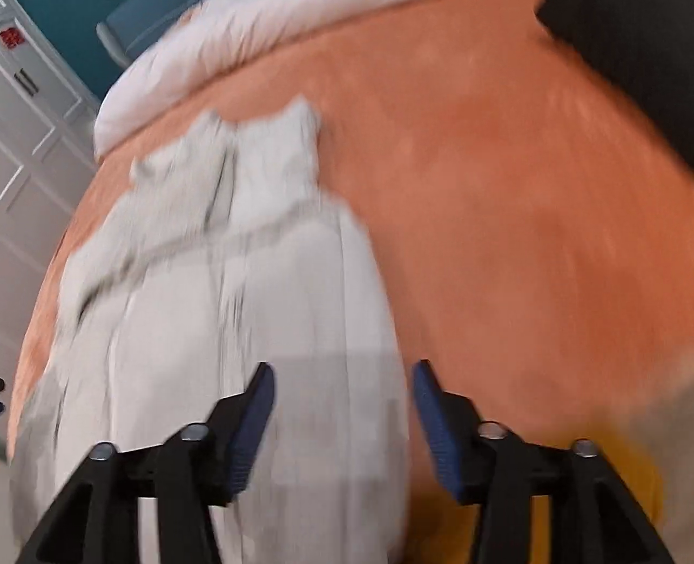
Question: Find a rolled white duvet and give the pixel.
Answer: [322, 6]

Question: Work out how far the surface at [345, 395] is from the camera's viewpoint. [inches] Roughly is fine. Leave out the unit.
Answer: 7

